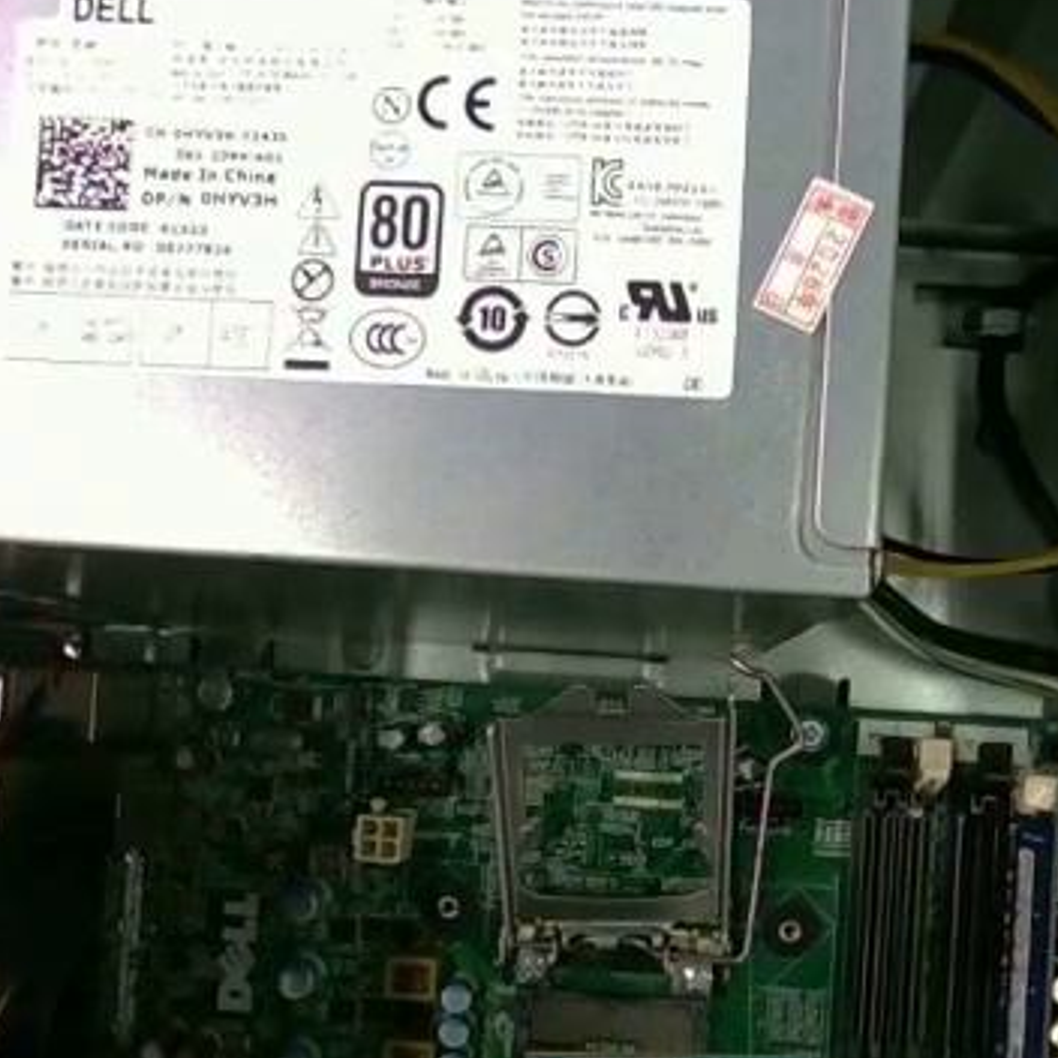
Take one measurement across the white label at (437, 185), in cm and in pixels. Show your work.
Physical size ≈ 7.6 cm
Edges: (17, 168), (740, 198)
Size in the image = √((740 − 17)² + (198 − 168)²) = 724 px
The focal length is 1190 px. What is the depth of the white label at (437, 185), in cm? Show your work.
Depth = focal length × physical size / size in the image = 1190 × 7.6 / 724 = 12.5 cm
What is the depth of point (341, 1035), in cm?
26.2
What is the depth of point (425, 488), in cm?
12.3
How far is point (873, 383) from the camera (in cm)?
12.2
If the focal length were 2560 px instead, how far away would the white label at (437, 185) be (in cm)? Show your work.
Depth = focal length × physical size / size in the image = 2560 × 7.6 / 724 = 26.9 cm
